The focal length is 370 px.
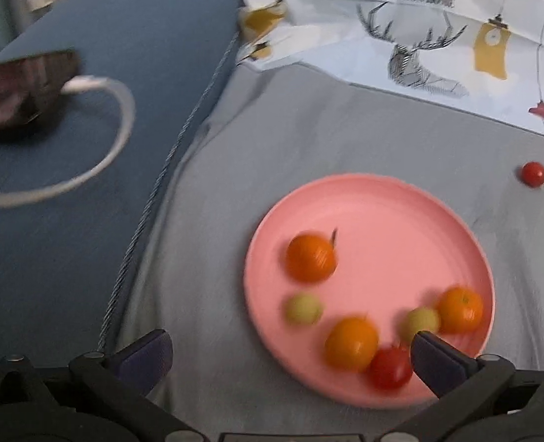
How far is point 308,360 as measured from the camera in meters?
0.238

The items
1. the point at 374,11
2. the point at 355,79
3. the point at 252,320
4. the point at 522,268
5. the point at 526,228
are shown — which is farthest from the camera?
the point at 374,11

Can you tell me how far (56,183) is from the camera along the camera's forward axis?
177 millimetres

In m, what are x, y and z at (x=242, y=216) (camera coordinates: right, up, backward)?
(-0.025, 0.004, -0.312)

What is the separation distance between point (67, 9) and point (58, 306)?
0.950 ft

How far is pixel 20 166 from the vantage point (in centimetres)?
16.5

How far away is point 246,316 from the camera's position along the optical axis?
10.32 inches

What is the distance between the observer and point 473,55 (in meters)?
0.504

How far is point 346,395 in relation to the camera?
21.6 cm

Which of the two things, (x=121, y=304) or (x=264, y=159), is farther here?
(x=264, y=159)

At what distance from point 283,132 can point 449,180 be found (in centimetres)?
18.8

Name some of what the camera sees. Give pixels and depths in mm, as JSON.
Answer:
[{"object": "printed white cloth", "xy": [477, 39], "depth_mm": 493}, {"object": "blue cushion", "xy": [82, 137], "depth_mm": 198}, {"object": "pink plate", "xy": [383, 211], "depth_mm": 321}, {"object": "red tomato", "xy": [390, 367], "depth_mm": 221}]

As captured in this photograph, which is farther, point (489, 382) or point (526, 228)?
point (526, 228)

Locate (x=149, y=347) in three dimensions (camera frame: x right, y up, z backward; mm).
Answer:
(-43, -43, -117)

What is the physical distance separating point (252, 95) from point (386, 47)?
24.4cm

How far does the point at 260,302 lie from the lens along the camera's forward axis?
10.20 inches

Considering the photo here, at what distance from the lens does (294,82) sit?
444 millimetres

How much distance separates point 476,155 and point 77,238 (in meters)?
0.421
